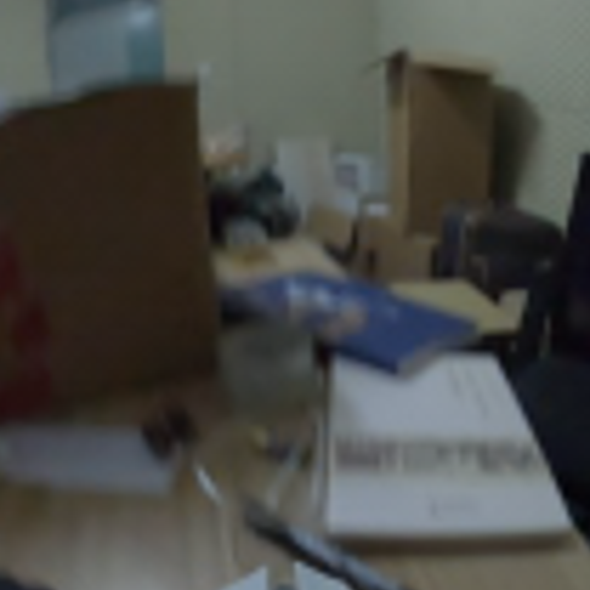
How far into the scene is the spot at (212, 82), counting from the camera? The depth is 345.5 cm.
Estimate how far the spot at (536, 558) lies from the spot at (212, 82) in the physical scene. About 373.8 cm apart.
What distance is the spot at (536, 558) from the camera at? Somewhere near 26.7 cm.
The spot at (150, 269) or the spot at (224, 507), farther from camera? That's the spot at (150, 269).
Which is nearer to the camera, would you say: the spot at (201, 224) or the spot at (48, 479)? Pretty sure it's the spot at (48, 479).
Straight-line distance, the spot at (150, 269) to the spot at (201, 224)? I get 6.5 cm.
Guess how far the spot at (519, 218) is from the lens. Estimated at 170.0 cm.
